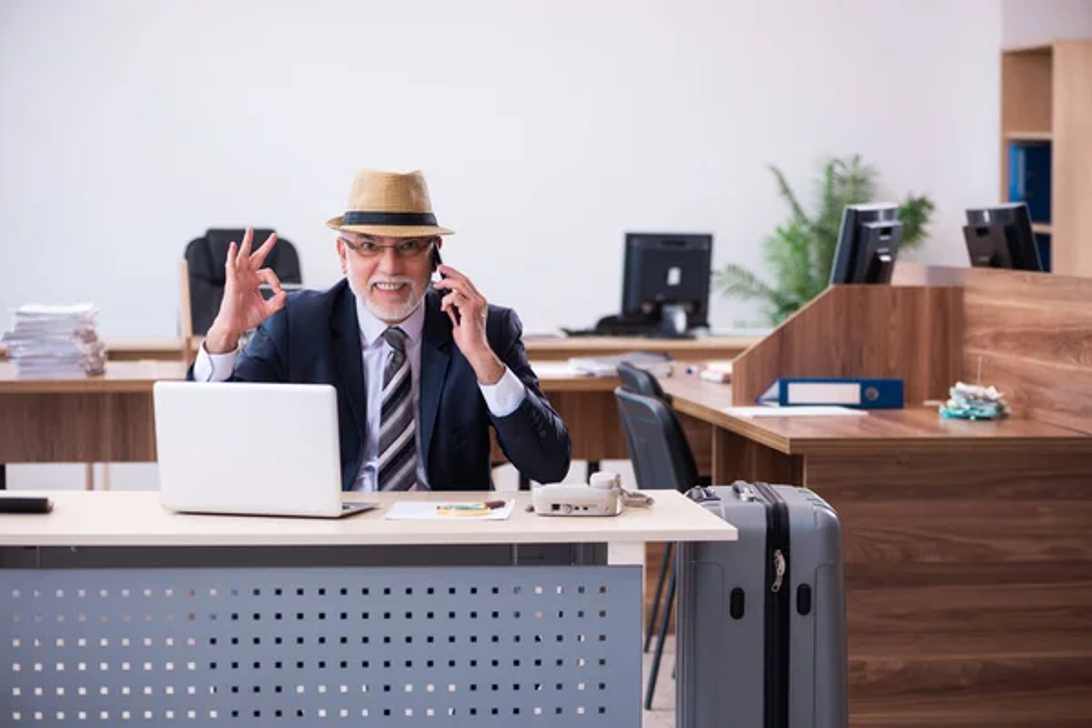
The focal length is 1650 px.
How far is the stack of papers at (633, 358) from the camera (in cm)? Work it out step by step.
Edge pixels: (569, 364), (671, 363)
True span ~ 36.5 cm
Span in the image = sqrt((671 - 569)**2 + (364 - 363)**2) = 102 px
Depth = focal length * true span / span in the image = 1650 * 36.5 / 102 = 590.4 cm
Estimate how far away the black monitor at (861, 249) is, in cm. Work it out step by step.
Edge pixels: (865, 203), (865, 284)
True span ~ 25.1 cm
Span in the image = 284 - 203 = 81 px
Depth = focal length * true span / span in the image = 1650 * 25.1 / 81 = 511.3 cm
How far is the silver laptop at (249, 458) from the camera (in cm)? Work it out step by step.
Edge pixels: (161, 502), (373, 502)
True span ~ 36.1 cm
Span in the image = 373 - 161 = 212 px
Depth = focal length * true span / span in the image = 1650 * 36.1 / 212 = 281.0 cm
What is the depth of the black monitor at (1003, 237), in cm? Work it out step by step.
Edge pixels: (964, 237), (1034, 237)
True span ~ 21.7 cm
Span in the image = 1034 - 964 = 70 px
Depth = focal length * true span / span in the image = 1650 * 21.7 / 70 = 511.5 cm
